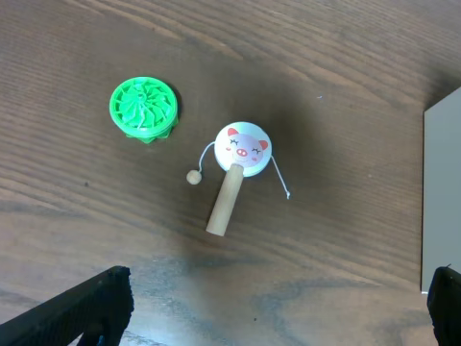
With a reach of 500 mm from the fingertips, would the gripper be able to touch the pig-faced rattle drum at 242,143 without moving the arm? yes
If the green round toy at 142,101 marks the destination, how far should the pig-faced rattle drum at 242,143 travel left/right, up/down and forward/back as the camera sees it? 77 mm to the left, 31 mm up, 25 mm back
